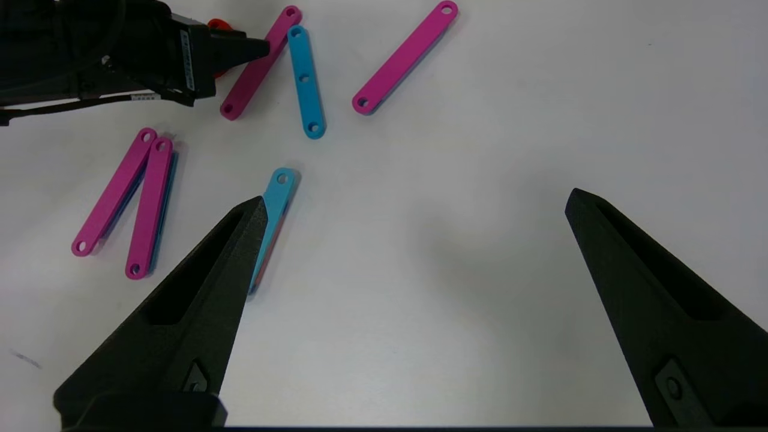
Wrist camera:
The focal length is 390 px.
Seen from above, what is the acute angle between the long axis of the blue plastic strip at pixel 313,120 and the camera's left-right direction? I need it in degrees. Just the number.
78

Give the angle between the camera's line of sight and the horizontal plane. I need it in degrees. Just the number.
73

